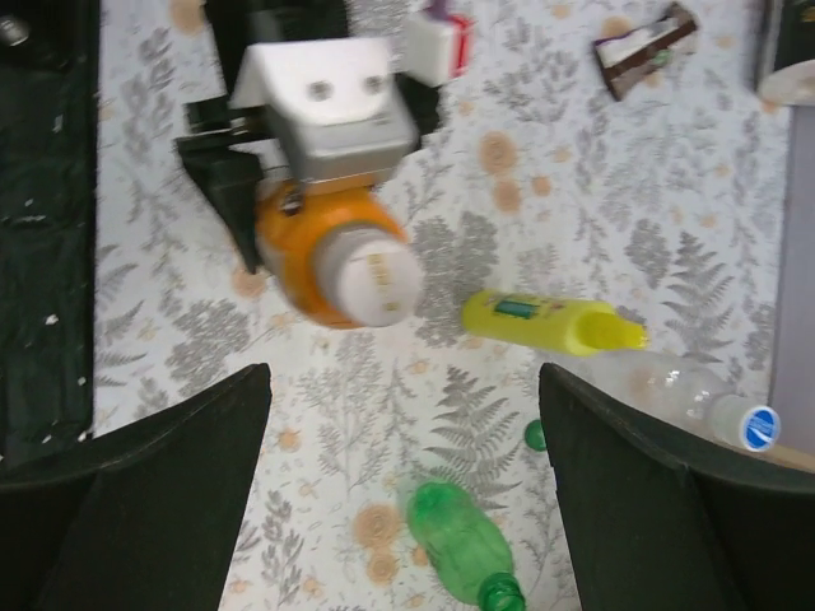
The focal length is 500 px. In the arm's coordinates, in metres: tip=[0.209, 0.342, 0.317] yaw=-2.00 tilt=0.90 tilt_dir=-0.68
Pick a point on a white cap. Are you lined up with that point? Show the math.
White cap: at (369, 274)
Going straight down, the gripper lands at: (308, 329)
Error right in the picture ≈ -0.007 m (as if seen from straight overhead; perspective puts the point's pixel right of the landing spot)
Error up in the picture ≈ 0.031 m
Picture right, in the arm's axes = (cos(yaw), sin(yaw)) = (cos(-2.00), sin(-2.00)) = (-0.416, -0.909)
Picture up, in the arm's axes = (-sin(yaw), cos(yaw)) = (0.909, -0.416)
Move = error right · picture right + error up · picture up = -0.007 · (-0.416, -0.909) + 0.031 · (0.909, -0.416) = (0.031, -0.007) m
New position = tip + move = (0.209, 0.342) + (0.031, -0.007) = (0.240, 0.335) m
Distance to move = √(0.031² + (-0.007)²) = 0.032 m
Lined up (within 0.02 m)? 0.032 ≥ 0.02, so no
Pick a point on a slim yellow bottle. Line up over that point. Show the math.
Slim yellow bottle: at (546, 321)
Going straight down, the gripper lands at: (308, 329)
Error right in the picture ≈ 0.145 m
Error up in the picture ≈ 0.009 m
Picture right, in the arm's axes = (cos(yaw), sin(yaw)) = (cos(-2.00), sin(-2.00)) = (-0.416, -0.909)
Picture up, in the arm's axes = (-sin(yaw), cos(yaw)) = (0.909, -0.416)
Move = error right · picture right + error up · picture up = 0.145 · (-0.416, -0.909) + 0.009 · (0.909, -0.416) = (-0.052, -0.136) m
New position = tip + move = (0.209, 0.342) + (-0.052, -0.136) = (0.157, 0.206) m
Distance to move = √((-0.052)² + (-0.136)²) = 0.146 m
Lined up to begin with (within 0.02 m)? 0.146 ≥ 0.02, so no
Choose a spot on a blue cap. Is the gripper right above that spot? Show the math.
Blue cap: at (758, 428)
Going straight down, the gripper lands at: (308, 329)
Error right in the picture ≈ 0.250 m
Error up in the picture ≈ -0.055 m
Picture right, in the arm's axes = (cos(yaw), sin(yaw)) = (cos(-2.00), sin(-2.00)) = (-0.416, -0.909)
Picture up, in the arm's axes = (-sin(yaw), cos(yaw)) = (0.909, -0.416)
Move = error right · picture right + error up · picture up = 0.250 · (-0.416, -0.909) + (-0.055) · (0.909, -0.416) = (-0.154, -0.204) m
New position = tip + move = (0.209, 0.342) + (-0.154, -0.204) = (0.055, 0.138) m
Distance to move = √((-0.154)² + (-0.204)²) = 0.256 m
Lined up (within 0.02 m)? 0.256 ≥ 0.02, so no
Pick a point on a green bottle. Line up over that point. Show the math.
Green bottle: at (465, 540)
Going straight down, the gripper lands at: (308, 329)
Error right in the picture ≈ 0.108 m
Error up in the picture ≈ -0.159 m
Picture right, in the arm's axes = (cos(yaw), sin(yaw)) = (cos(-2.00), sin(-2.00)) = (-0.416, -0.909)
Picture up, in the arm's axes = (-sin(yaw), cos(yaw)) = (0.909, -0.416)
Move = error right · picture right + error up · picture up = 0.108 · (-0.416, -0.909) + (-0.159) · (0.909, -0.416) = (-0.189, -0.032) m
New position = tip + move = (0.209, 0.342) + (-0.189, -0.032) = (0.020, 0.310) m
Distance to move = √((-0.189)² + (-0.032)²) = 0.192 m
Lined up to begin with (within 0.02 m)? 0.192 ≥ 0.02, so no
